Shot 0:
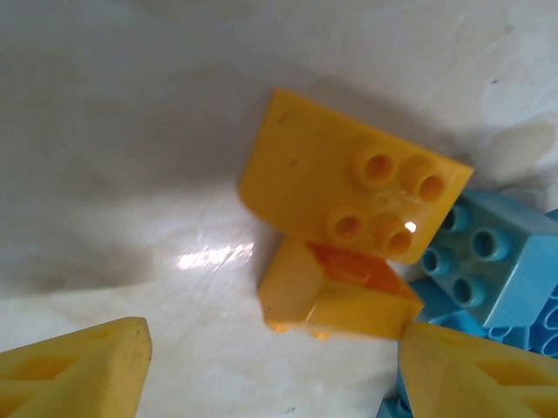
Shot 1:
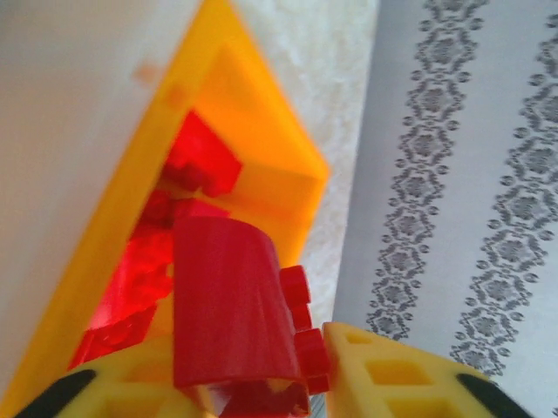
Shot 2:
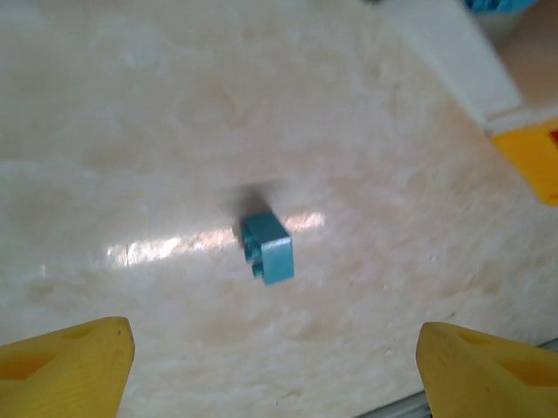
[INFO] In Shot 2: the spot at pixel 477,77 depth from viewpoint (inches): 7
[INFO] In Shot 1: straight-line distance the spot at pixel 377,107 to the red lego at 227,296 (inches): 19
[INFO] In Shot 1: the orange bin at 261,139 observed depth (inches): 6
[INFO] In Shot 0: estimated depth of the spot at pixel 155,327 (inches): 5
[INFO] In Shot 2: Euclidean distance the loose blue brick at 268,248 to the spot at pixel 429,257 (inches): 7
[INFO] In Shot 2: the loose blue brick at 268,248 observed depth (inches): 8
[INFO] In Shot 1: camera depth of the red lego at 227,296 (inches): 3
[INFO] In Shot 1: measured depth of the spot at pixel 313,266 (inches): 17
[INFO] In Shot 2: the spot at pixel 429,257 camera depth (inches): 12
